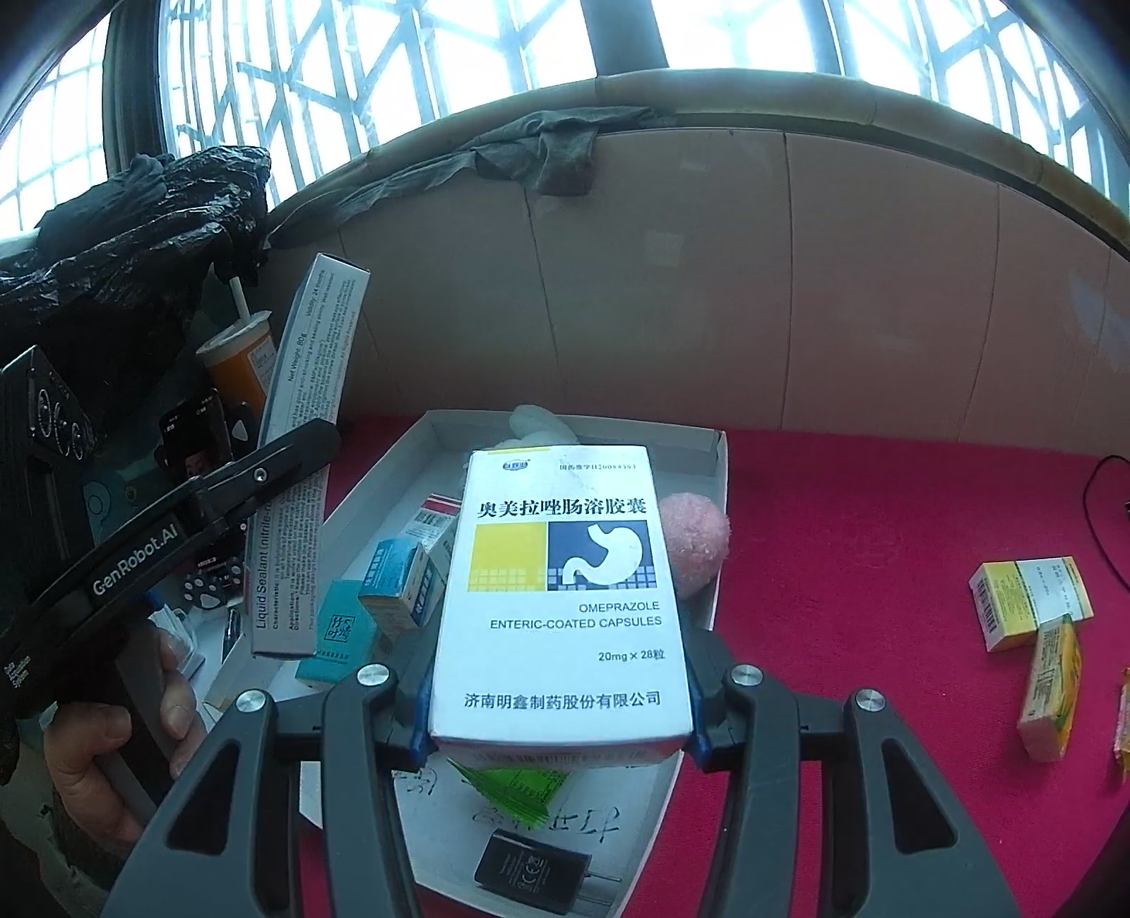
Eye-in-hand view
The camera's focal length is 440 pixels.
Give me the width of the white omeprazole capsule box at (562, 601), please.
I'd estimate 0.050 m.
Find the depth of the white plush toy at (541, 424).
Roughly 0.310 m from the viewpoint.
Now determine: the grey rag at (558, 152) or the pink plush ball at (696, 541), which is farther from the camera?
My answer is the grey rag.
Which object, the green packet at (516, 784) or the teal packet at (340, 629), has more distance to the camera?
The teal packet.
